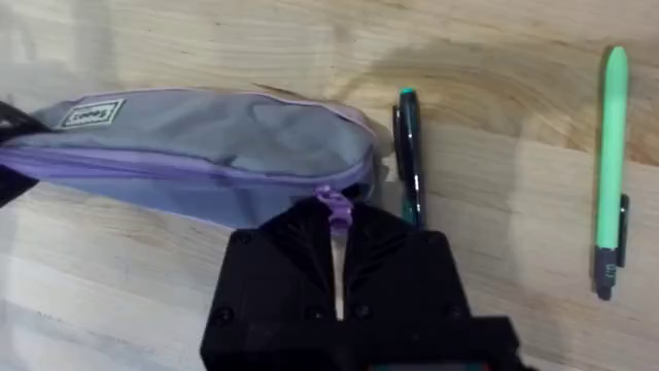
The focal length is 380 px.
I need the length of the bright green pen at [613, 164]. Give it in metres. 0.148 m
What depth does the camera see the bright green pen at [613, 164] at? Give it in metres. 0.213 m
